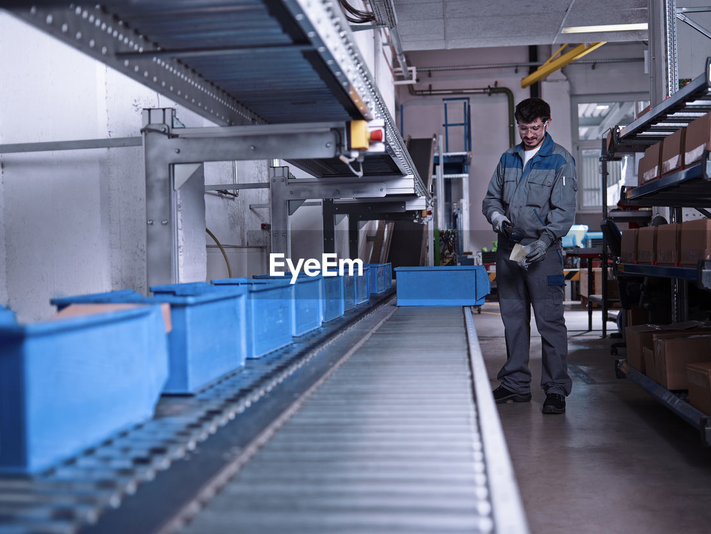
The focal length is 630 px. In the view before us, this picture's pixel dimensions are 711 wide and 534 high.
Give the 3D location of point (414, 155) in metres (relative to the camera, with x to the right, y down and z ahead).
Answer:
(0.95, -1.80, 10.09)

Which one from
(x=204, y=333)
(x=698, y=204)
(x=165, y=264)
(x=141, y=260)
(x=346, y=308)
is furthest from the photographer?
(x=141, y=260)

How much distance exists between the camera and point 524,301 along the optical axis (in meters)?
3.48

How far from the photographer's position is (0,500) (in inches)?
32.6

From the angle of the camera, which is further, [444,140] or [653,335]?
[444,140]

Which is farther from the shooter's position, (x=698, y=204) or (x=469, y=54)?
(x=469, y=54)

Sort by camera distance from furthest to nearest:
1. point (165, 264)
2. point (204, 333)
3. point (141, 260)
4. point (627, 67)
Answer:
point (627, 67)
point (141, 260)
point (165, 264)
point (204, 333)

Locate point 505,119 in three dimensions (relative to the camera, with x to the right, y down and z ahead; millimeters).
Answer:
(3040, -2986, 12577)

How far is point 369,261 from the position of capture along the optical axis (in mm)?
9349

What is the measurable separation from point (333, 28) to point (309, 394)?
0.87 metres

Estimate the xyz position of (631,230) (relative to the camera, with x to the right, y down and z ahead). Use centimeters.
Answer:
(178, -24, 399)

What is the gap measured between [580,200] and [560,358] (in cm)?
968

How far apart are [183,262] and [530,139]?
6.66 ft

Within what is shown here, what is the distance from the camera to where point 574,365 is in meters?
5.15

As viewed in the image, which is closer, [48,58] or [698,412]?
[698,412]

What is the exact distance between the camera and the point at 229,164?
21.3ft

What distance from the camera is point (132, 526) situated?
778 mm

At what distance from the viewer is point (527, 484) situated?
8.43ft

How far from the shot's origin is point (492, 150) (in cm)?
1259

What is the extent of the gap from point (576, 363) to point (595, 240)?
171 inches

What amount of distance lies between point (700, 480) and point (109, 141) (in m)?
3.54

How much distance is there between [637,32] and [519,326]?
19.0ft

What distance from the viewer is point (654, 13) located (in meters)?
5.47
